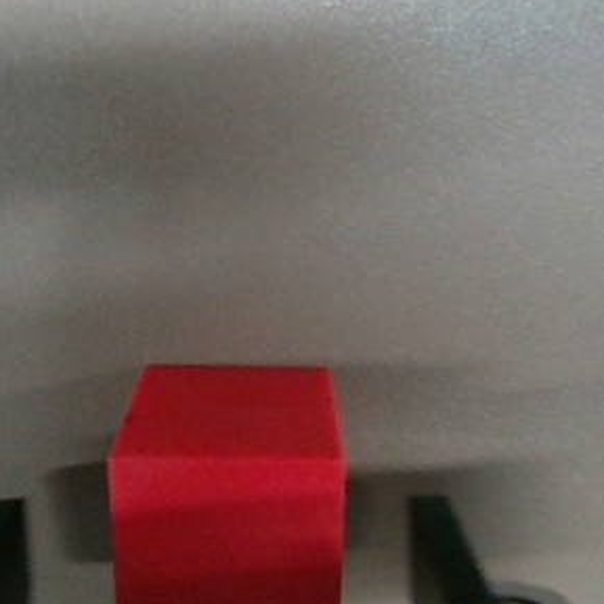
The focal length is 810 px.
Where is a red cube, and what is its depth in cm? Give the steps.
Pixel: (227, 462)
Opposite edges: (112, 511), (342, 511)
Size in the image = 342 - 112 = 230 px
True size ~ 3.6 cm
Distance from the camera = focal length * true size / size in the image = 810 * 3.6 / 230 = 12.7 cm
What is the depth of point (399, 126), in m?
0.140
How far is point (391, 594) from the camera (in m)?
0.162
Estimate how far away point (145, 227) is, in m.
0.145
